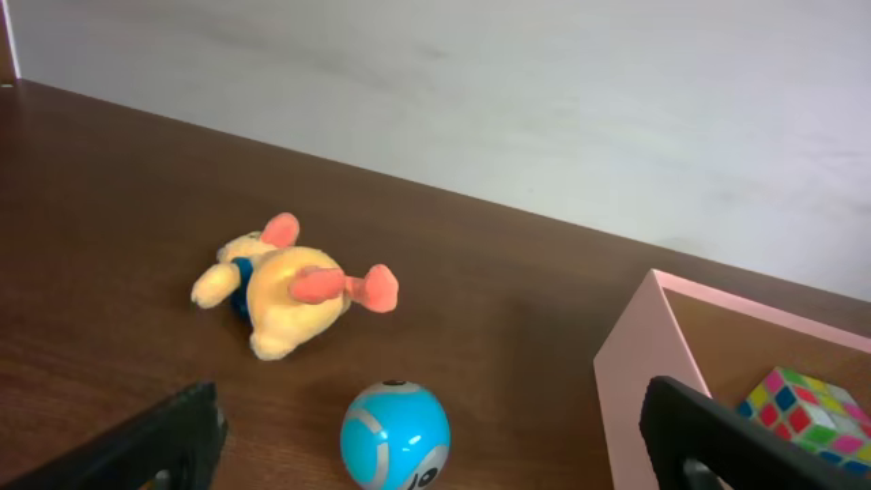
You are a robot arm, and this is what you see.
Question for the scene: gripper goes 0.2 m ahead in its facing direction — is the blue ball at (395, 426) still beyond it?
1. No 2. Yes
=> 1
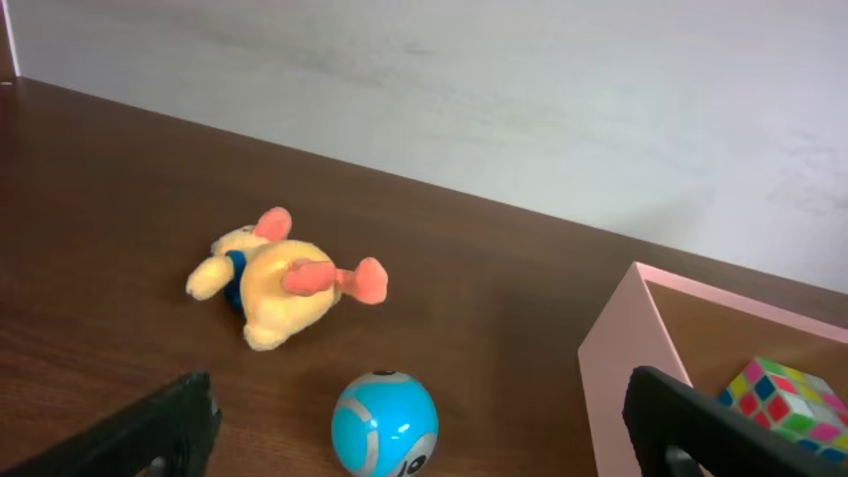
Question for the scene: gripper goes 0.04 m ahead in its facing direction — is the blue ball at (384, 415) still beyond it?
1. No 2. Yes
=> 2
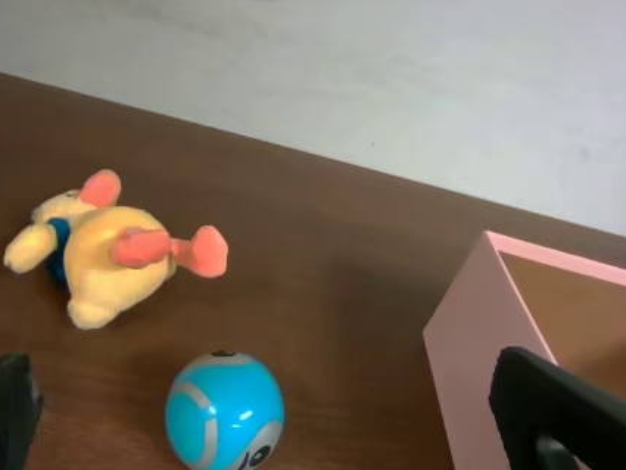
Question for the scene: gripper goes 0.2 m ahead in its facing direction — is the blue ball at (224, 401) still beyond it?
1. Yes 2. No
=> 2
